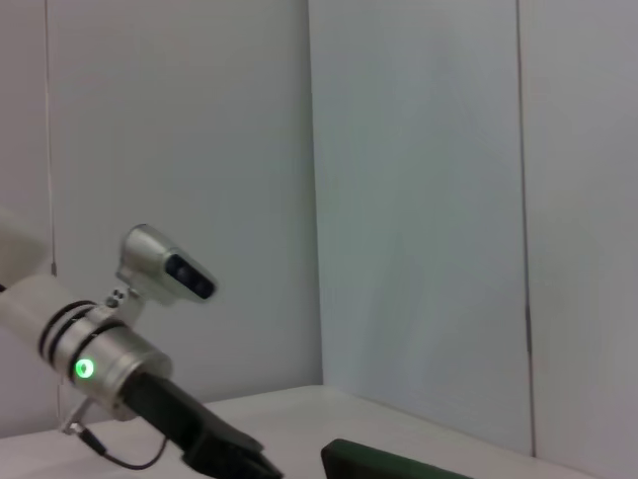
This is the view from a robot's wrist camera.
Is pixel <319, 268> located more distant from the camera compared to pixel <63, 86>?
yes
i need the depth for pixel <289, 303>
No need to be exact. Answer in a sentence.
I'd say 948 mm.
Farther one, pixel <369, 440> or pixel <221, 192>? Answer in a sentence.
Pixel <221, 192> is more distant.
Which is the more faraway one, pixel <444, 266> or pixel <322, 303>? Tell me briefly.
Pixel <322, 303>, I'd say.
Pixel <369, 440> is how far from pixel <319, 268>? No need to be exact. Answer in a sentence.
They're about 317 mm apart.
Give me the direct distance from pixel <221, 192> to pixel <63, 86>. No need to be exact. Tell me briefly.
Looks like 240 mm.
